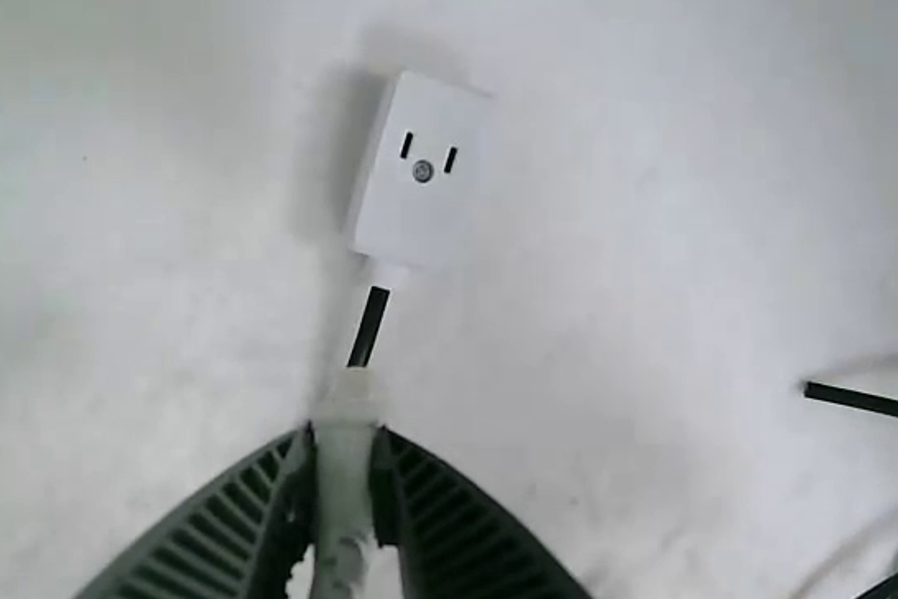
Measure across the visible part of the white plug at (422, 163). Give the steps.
True span ≈ 4.4 cm
Edges: (395, 264), (444, 84)
Apparent span = √((444 − 395)² + (264 − 84)²) = 187 px
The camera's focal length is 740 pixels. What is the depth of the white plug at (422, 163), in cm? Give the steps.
Distance from the camera = focal length × true span ÷ apparent span = 740 × 4.4 ÷ 187 = 17.4 cm
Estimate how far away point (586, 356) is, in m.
0.207
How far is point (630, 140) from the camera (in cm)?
19.5
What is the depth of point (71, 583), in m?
0.204
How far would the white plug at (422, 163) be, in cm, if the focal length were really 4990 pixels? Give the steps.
Distance from the camera = focal length × true span ÷ apparent span = 4990 × 4.4 ÷ 187 = 117.4 cm
